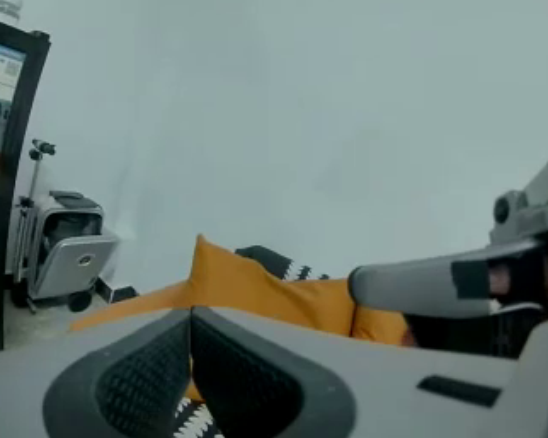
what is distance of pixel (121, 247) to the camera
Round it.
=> 1.21 metres
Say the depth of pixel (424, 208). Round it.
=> 0.91 metres
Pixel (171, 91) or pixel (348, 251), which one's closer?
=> pixel (348, 251)
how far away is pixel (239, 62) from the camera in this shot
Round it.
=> 1.05 metres
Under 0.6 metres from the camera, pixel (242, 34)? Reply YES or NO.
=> NO
